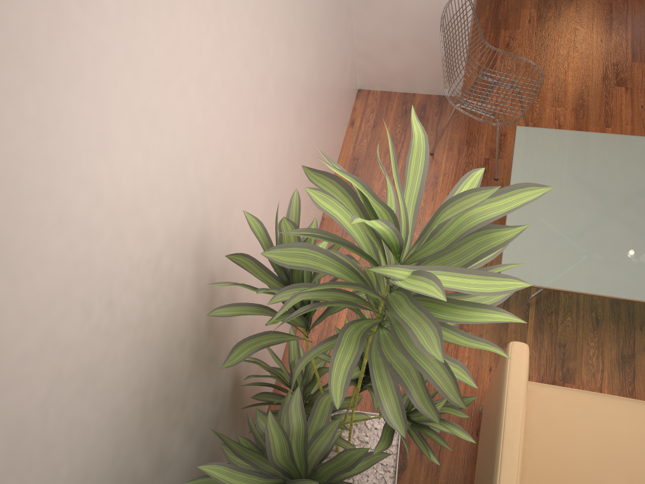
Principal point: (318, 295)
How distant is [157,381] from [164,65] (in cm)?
90

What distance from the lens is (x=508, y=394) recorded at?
202 cm

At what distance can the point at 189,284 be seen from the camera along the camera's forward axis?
1806mm

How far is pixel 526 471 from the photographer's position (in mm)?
2262

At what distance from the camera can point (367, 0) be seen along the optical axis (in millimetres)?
3321

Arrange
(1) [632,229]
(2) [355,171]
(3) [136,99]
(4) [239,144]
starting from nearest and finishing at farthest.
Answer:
(3) [136,99] < (4) [239,144] < (1) [632,229] < (2) [355,171]

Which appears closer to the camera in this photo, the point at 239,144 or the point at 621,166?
the point at 239,144

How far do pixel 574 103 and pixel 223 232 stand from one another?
279cm

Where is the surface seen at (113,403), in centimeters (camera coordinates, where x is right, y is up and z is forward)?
(-54, -28, 147)

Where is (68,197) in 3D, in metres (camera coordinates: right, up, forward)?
(-0.53, 0.21, 1.18)

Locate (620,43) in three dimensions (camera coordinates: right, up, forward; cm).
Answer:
(208, 174, 383)

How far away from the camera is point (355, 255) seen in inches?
130

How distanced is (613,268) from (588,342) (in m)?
0.57

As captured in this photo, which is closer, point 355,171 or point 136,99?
point 136,99

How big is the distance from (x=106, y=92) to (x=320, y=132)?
198cm

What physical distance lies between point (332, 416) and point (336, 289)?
1.17 meters

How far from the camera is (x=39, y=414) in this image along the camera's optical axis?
1.20 metres

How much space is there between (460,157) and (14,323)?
303 centimetres

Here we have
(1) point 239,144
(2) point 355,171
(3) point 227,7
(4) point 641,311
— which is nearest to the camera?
(3) point 227,7

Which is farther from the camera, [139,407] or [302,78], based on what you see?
[302,78]

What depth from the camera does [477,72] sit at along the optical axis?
387 cm

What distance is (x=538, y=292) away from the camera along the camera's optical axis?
9.70 feet

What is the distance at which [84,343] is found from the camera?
4.31ft
